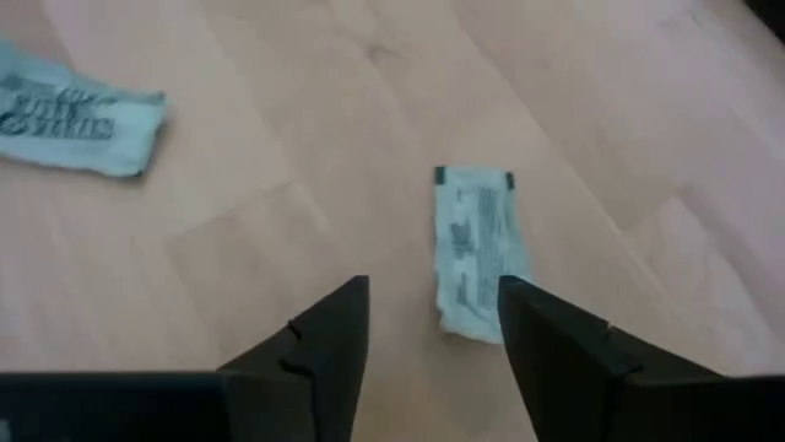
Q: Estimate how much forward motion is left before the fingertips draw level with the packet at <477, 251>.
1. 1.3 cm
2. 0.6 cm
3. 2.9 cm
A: 3. 2.9 cm
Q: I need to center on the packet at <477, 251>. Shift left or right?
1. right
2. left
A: 1. right
